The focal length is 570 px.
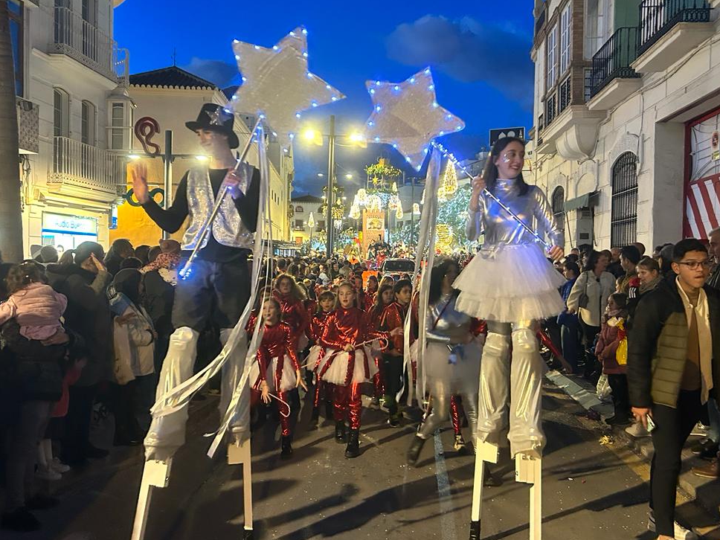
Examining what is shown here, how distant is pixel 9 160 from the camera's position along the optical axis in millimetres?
7714

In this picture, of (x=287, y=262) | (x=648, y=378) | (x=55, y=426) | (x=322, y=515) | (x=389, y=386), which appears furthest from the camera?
(x=287, y=262)

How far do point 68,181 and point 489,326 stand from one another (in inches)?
630

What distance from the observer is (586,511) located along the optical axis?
3.95 metres

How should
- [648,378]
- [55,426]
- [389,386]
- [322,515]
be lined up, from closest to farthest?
[648,378] → [322,515] → [55,426] → [389,386]

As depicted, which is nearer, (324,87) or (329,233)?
(324,87)

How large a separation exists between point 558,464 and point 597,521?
1190 mm

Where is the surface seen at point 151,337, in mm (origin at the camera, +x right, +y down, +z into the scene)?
(-2002, 646, 5481)

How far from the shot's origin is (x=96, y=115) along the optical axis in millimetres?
18860

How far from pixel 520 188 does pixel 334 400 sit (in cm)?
299

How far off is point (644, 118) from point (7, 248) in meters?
11.8

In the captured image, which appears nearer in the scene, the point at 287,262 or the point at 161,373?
the point at 161,373

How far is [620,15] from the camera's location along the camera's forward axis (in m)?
14.0

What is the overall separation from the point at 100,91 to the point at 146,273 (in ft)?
51.4

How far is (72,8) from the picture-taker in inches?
664

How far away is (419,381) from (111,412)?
13.5 feet

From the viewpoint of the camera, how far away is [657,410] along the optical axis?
3223mm

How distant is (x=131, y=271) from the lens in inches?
218

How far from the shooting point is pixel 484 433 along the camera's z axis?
350 cm

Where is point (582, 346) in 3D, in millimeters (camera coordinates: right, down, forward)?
(3623, 1251, 9189)

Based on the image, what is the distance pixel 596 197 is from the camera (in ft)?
48.9

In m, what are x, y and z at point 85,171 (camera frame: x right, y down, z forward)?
(-8.50, -3.05, 17.69)

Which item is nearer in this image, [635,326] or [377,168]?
[635,326]
